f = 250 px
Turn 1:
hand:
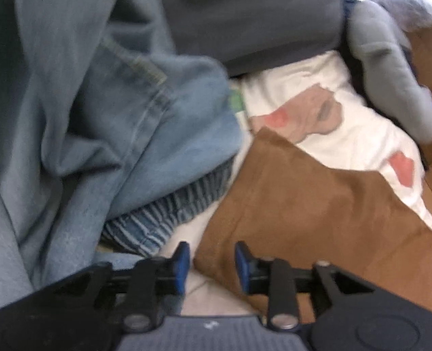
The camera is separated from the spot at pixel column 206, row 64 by 19.7 centimetres.
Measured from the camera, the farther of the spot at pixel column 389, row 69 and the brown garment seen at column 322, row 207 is the spot at pixel column 389, row 69.
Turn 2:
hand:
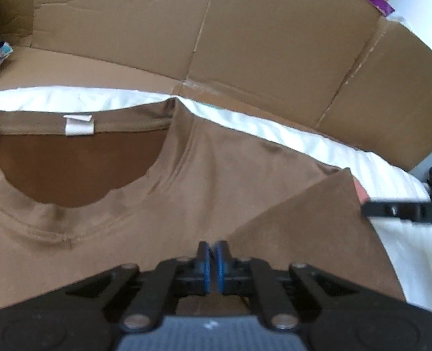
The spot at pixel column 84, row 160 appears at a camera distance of 17.8 centimetres.
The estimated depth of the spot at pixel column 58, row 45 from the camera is 31.9 centimetres.
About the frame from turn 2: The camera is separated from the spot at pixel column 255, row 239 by 18.4 centimetres.
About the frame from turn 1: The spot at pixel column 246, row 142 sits 27.5 centimetres from the camera.
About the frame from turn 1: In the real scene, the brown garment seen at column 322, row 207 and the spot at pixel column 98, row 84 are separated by 22.3 centimetres, point to point.
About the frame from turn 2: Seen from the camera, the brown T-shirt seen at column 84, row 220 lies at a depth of 14.8 centimetres.
